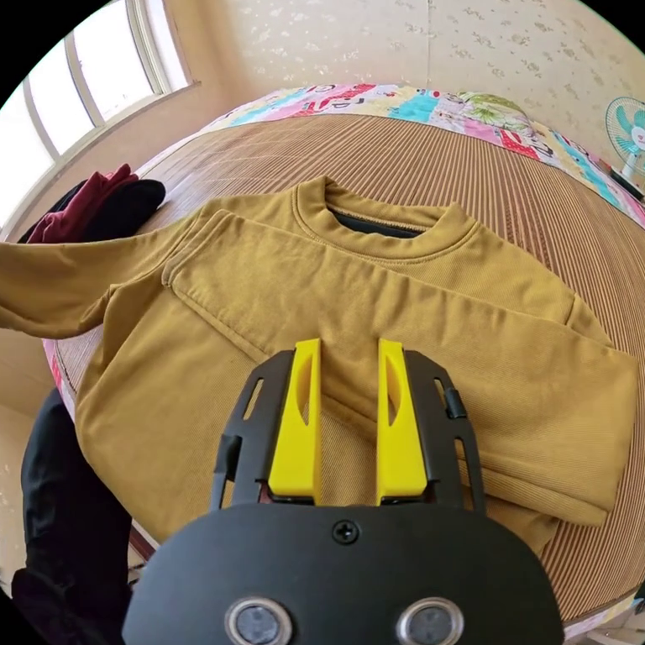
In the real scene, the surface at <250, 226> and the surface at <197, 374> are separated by 205 millimeters, point to point.
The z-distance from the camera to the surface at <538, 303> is 182 millimeters.
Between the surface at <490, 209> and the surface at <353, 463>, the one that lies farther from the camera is the surface at <490, 209>.
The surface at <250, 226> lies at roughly 305 millimeters from the camera.
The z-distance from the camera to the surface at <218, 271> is 274 millimeters.
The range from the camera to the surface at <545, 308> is 175 millimeters.
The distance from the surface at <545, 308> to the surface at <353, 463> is 243 millimeters.
